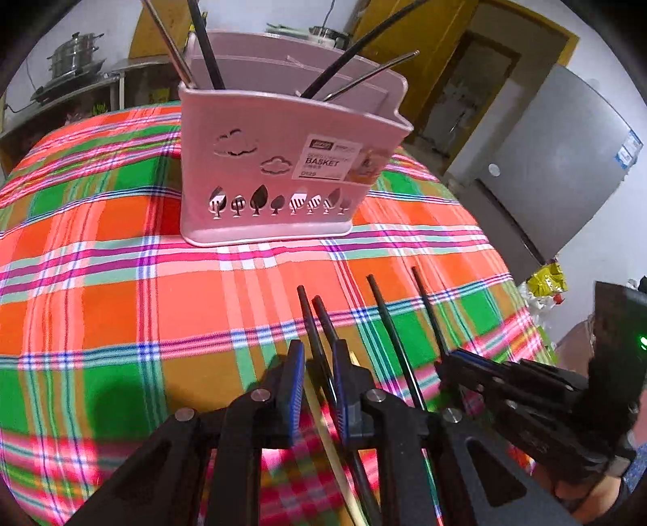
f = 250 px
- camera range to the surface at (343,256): 19.7 centimeters.
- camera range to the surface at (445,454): 5.1 centimeters.
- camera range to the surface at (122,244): 13.4 centimeters.
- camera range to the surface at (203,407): 10.8 centimeters.
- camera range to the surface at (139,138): 19.4 centimeters.
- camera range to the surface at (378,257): 21.0 centimeters.
